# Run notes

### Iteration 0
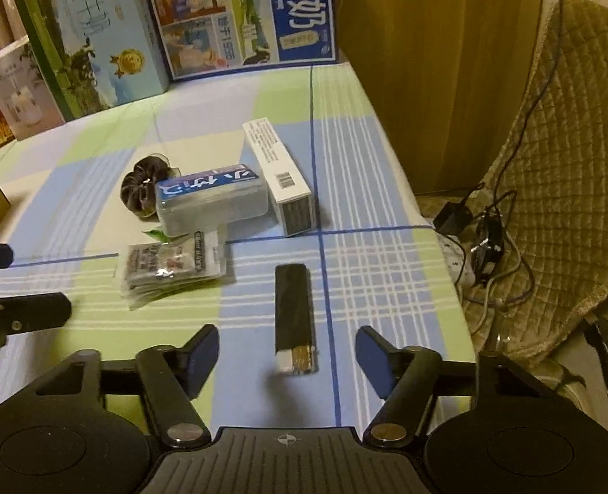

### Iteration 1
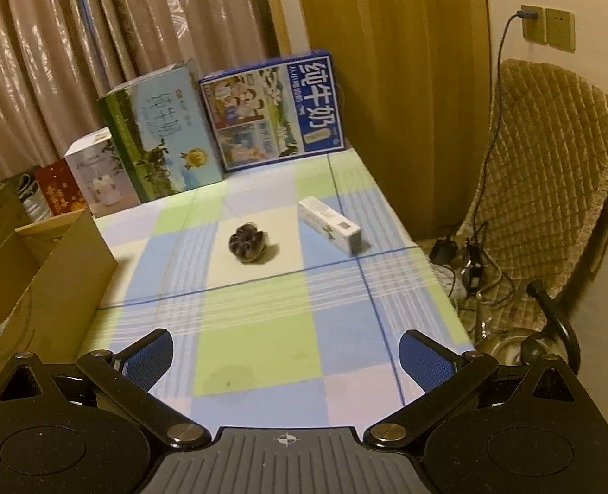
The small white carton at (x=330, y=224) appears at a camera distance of 0.50m.
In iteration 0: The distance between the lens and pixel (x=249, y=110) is 0.42m.
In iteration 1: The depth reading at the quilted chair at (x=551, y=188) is 0.62m.
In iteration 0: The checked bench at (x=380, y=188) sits 0.31m from the camera.
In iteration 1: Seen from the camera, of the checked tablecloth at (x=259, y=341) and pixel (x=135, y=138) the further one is pixel (x=135, y=138).
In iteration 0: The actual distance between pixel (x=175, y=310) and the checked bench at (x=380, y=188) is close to 0.20m.
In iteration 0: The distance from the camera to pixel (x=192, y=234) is 0.26m.
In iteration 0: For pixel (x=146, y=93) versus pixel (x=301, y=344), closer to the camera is pixel (x=301, y=344).
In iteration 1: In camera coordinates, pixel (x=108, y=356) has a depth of 0.09m.
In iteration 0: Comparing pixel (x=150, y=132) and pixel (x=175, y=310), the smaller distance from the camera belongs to pixel (x=175, y=310).
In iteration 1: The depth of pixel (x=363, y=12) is 0.67m.
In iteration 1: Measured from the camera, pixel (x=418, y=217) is 1.05m away.
